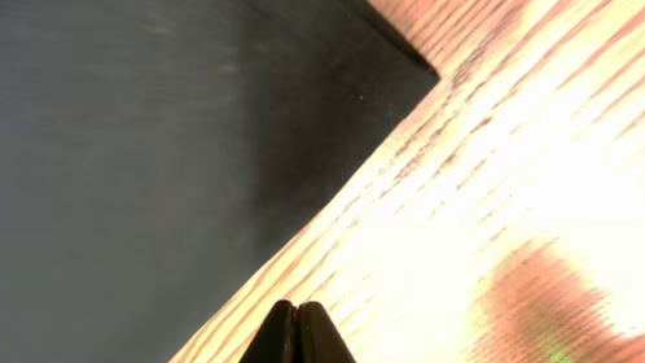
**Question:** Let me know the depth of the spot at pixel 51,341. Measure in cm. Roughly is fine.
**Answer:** About 21 cm from the camera.

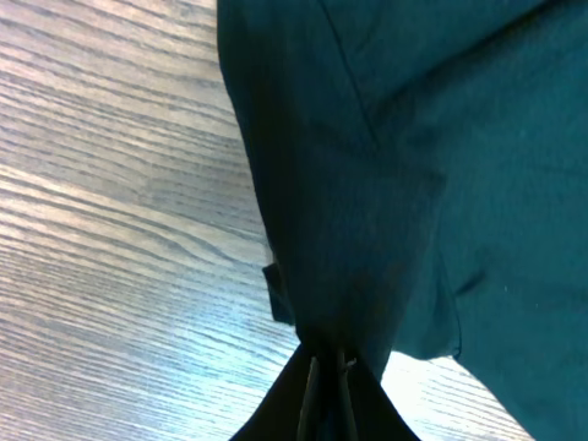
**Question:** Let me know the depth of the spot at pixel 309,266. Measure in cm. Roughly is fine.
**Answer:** About 19 cm from the camera.

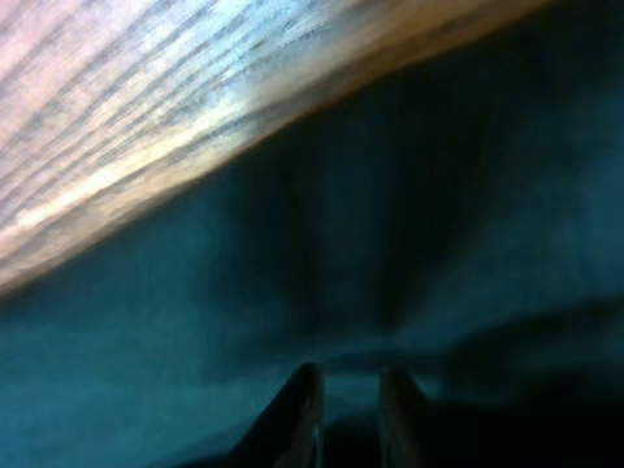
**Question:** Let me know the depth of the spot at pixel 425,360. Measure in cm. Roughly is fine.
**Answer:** About 14 cm from the camera.

